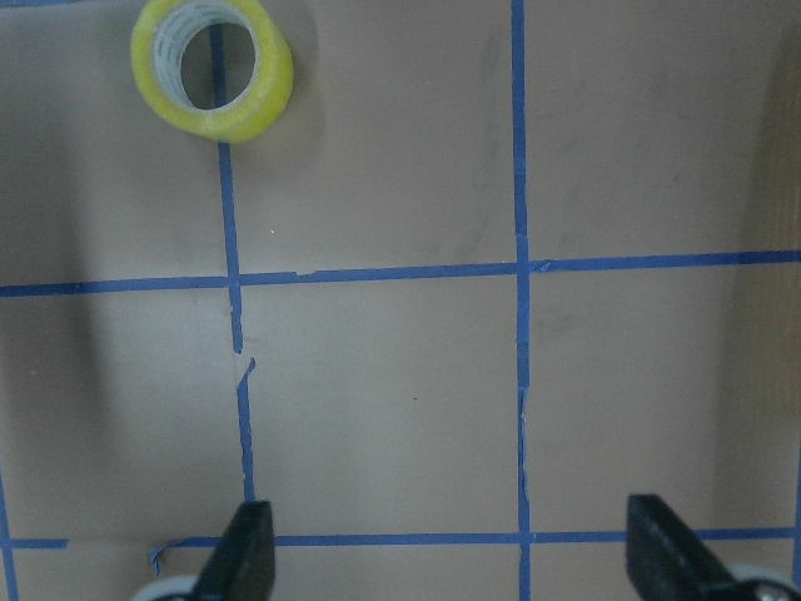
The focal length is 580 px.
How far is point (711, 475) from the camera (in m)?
0.493
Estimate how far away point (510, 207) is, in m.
0.474
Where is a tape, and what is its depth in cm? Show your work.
Position in the image: (168, 24)
Endpoints: (133, 70), (292, 70)
Size in the image = 292 - 133 = 159 px
Actual size ≈ 11.6 cm
Depth = focal length * actual size / size in the image = 580 * 11.6 / 159 = 42.3 cm
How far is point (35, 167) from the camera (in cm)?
49.2
